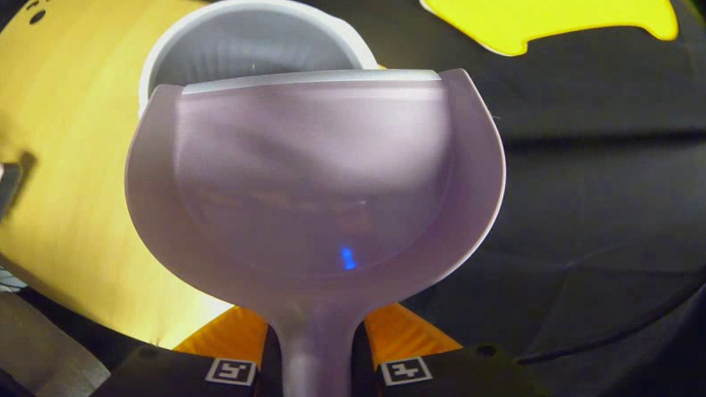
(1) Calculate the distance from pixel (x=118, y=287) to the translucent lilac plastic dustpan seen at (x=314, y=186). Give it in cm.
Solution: Approximately 43.0 centimeters
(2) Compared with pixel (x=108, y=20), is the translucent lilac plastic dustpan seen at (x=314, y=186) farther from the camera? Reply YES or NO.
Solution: NO
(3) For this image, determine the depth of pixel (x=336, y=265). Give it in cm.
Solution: Approximately 16.2 centimeters
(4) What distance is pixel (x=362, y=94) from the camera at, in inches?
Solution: Approximately 6.5 inches
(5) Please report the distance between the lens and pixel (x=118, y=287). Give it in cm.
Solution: Approximately 32.9 centimeters
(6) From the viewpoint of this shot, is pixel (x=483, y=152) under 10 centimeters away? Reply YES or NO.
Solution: NO
